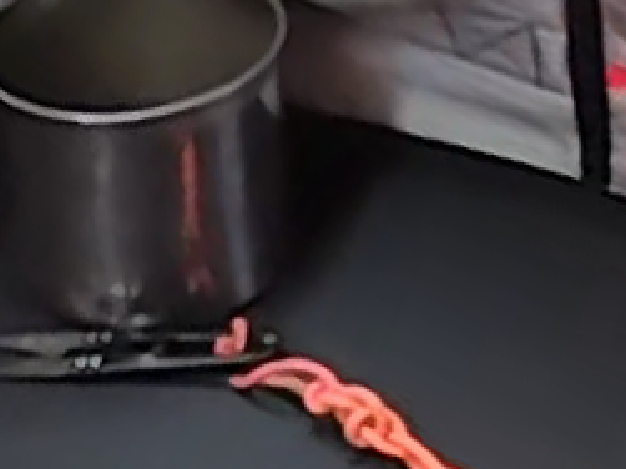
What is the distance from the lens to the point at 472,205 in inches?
24.50

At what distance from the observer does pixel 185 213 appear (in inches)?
21.68

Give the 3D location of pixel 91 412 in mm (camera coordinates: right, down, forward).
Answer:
(-71, 57, 534)

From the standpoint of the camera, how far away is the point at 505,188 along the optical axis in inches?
24.29

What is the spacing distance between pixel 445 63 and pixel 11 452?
211mm

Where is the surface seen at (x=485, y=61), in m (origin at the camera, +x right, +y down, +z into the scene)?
(0.063, -0.063, 0.592)

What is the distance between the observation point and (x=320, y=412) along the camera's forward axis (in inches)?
20.24

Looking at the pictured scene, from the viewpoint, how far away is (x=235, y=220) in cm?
56.1

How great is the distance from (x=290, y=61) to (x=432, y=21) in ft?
0.201

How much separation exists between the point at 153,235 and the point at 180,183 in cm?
2.4

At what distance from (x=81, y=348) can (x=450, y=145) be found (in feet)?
0.539

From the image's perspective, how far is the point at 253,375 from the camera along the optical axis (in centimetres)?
53.4

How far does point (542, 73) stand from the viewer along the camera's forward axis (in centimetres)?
58.0

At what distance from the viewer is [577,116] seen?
1.908 feet

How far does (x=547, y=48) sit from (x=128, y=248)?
0.159 m

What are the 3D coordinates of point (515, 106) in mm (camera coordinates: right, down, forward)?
(74, -47, 597)
